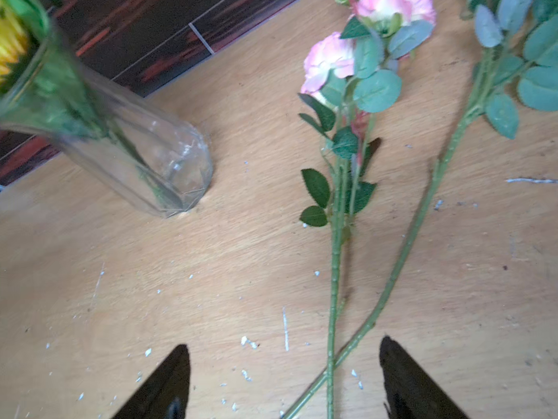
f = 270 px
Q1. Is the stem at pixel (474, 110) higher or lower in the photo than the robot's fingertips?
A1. Higher

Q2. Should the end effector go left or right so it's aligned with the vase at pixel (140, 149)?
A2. Left

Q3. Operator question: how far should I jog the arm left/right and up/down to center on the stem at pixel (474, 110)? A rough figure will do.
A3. Right by 6 inches / up by 2 inches

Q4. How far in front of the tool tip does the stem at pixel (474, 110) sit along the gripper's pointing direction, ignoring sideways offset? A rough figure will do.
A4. 6 inches

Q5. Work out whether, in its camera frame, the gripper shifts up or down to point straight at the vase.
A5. Up

